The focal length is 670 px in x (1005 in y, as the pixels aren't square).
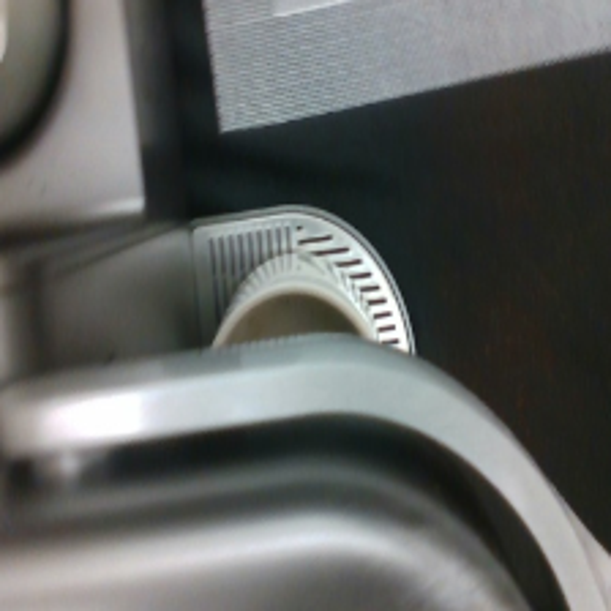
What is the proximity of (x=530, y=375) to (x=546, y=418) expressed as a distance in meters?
0.022

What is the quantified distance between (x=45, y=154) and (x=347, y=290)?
171 millimetres

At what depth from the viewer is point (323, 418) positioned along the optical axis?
5.35 inches

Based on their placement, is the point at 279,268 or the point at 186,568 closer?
the point at 186,568

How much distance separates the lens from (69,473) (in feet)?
0.449

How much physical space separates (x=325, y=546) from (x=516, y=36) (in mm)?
350

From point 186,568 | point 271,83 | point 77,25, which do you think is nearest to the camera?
point 186,568

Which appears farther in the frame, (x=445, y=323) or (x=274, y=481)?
(x=445, y=323)

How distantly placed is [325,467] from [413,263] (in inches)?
11.94

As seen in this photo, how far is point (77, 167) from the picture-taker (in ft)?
0.922

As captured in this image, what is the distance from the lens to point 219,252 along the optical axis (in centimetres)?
40.0

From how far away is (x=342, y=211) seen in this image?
1.380 feet

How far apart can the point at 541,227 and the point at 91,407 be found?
0.349m

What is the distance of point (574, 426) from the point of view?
436 millimetres

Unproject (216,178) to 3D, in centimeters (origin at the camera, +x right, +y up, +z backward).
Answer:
(-6.1, 5.3, -41.5)

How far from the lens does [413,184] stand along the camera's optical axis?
1.380 ft

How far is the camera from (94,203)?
28.2cm

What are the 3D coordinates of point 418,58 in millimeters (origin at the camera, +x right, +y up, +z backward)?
(64, 102, -415)

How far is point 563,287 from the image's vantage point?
0.429m

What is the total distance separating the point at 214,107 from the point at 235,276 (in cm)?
7.2

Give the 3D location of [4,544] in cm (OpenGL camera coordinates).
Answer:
(-5.7, -2.9, -12.3)

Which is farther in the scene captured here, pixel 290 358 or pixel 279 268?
pixel 279 268

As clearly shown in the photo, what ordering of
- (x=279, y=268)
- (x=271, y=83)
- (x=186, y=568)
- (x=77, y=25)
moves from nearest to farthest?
1. (x=186, y=568)
2. (x=77, y=25)
3. (x=279, y=268)
4. (x=271, y=83)
